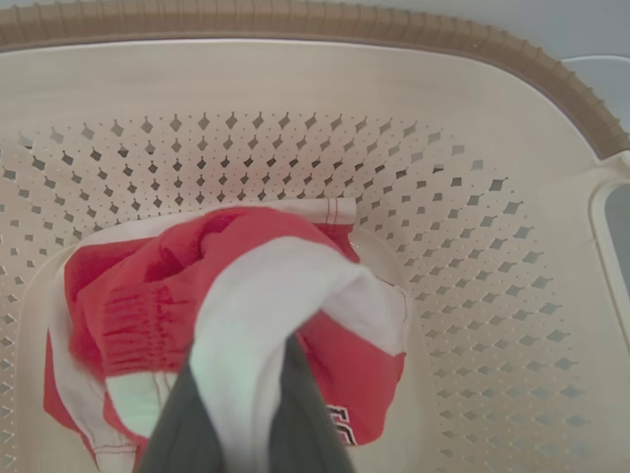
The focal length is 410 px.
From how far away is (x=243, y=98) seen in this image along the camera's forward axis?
0.628 ft

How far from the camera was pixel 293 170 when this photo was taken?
0.802ft

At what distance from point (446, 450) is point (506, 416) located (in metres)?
0.042

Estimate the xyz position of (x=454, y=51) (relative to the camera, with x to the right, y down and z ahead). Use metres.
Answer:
(0.056, -0.075, 0.185)

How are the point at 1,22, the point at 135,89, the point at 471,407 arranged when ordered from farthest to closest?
the point at 471,407 → the point at 135,89 → the point at 1,22

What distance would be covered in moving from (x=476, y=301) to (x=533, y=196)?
0.178ft

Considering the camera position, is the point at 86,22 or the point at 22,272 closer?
the point at 86,22

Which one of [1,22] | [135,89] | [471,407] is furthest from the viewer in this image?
[471,407]

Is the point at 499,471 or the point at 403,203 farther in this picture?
the point at 403,203

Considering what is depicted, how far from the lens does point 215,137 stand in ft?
0.689

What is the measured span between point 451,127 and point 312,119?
63 mm

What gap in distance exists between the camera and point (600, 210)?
172 mm

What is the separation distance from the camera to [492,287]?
8.09 inches

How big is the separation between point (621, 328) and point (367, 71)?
0.138 metres

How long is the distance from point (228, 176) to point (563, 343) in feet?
0.588

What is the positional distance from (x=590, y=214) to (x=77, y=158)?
0.225 meters

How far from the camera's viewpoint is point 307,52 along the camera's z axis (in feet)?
0.581

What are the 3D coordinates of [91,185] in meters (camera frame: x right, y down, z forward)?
(-0.122, -0.028, 0.213)

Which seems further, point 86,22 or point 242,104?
point 242,104

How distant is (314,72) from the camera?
0.610ft

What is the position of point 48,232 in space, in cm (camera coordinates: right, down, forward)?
(-15.8, -0.3, 22.5)

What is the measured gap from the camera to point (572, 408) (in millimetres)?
167

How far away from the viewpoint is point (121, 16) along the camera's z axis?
0.148 m
